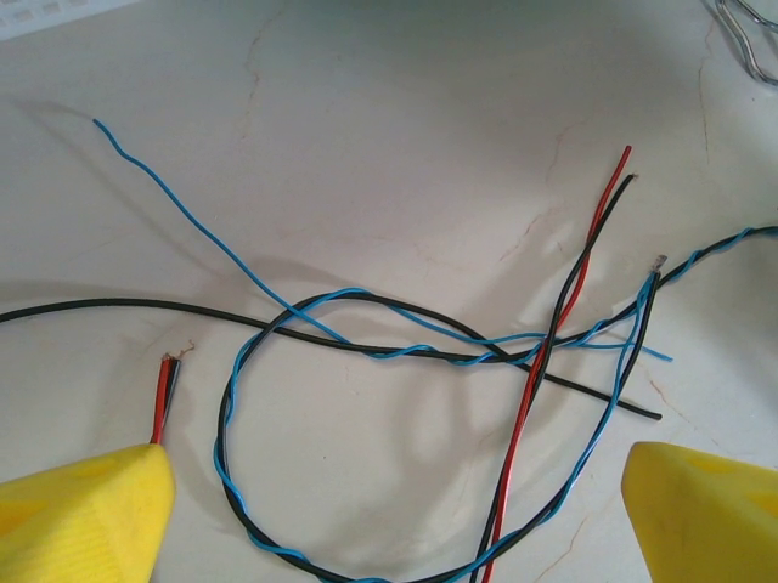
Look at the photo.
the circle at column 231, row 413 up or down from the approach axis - down
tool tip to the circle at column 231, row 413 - 0.127 m
